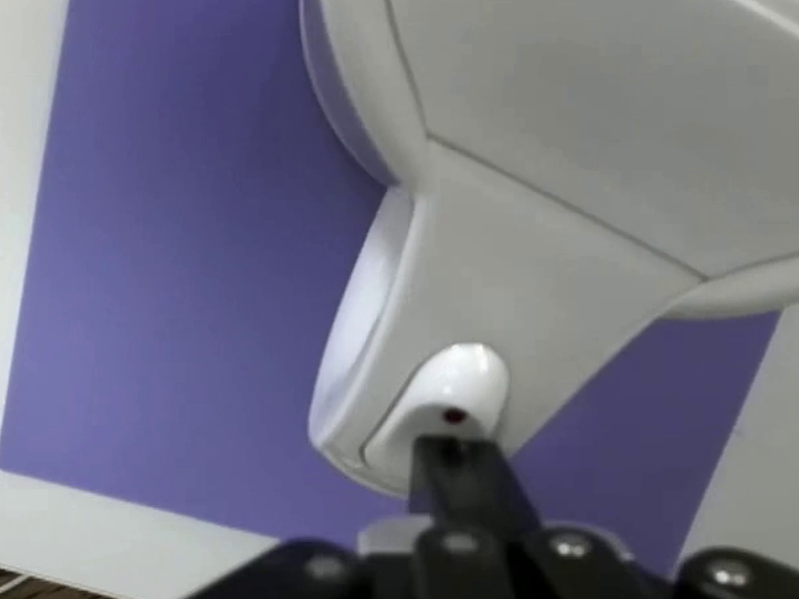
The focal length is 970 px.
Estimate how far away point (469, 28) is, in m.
0.146
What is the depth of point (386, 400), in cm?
18.2
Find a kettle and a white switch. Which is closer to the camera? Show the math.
Kettle: at (693, 117), depth ≈ 15.0 cm
White switch: at (463, 379), depth ≈ 17.2 cm
Comparison: 15.0 < 17.2
Answer: kettle
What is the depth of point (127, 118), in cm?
32.6
